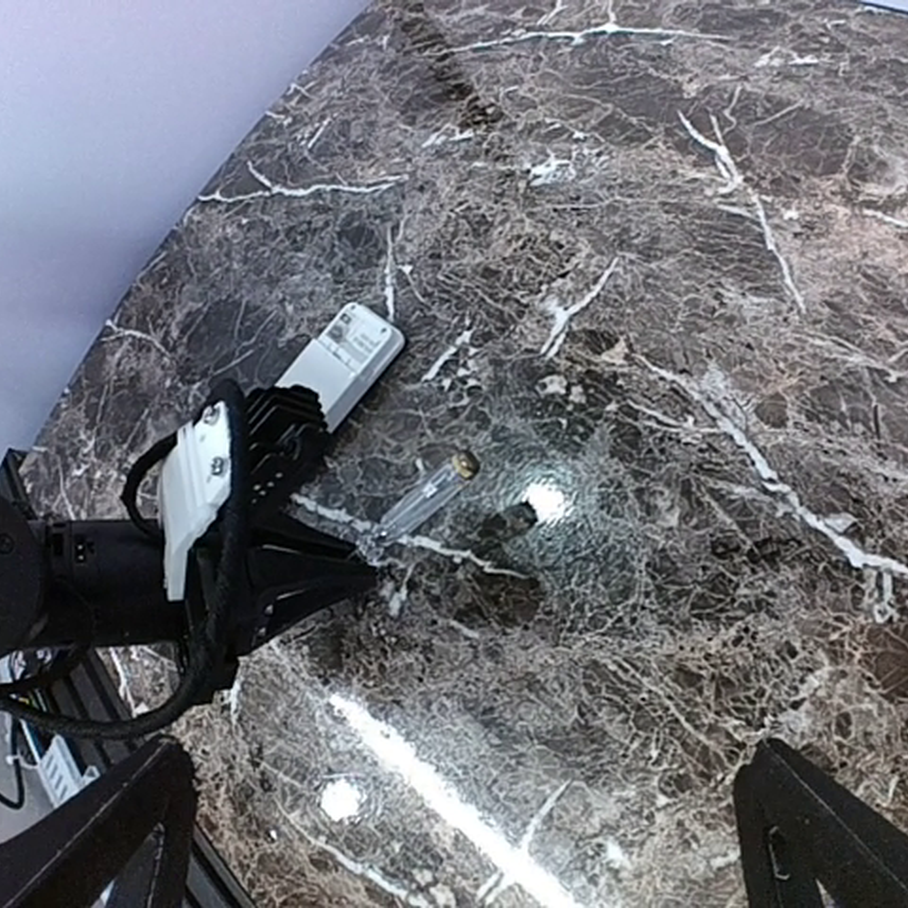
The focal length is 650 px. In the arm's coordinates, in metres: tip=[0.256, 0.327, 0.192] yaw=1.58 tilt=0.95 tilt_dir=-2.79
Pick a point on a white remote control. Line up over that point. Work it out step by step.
White remote control: at (360, 341)
Going straight down, the gripper lands at: (657, 744)
Gap right in the picture ~ -0.149 m
Gap up in the picture ~ 0.230 m
Picture right, in the arm's axes = (cos(yaw), sin(yaw)) = (cos(1.58), sin(1.58)) = (-0.009, 1.000)
Picture up, in the arm's axes = (-sin(yaw), cos(yaw)) = (-1.000, -0.009)
Move = gap right * picture right + gap up * picture up = -0.149 * (-0.009, 1.000) + 0.230 * (-1.000, -0.009) = (-0.229, -0.151) m
Goal = tip + move = (0.256, 0.327) + (-0.229, -0.151) = (0.027, 0.176) m
Length of the move = sqrt((-0.229)**2 + (-0.151)**2) = 0.274 m
Already lined up (within 0.02 m)? 0.274 >= 0.02, so no
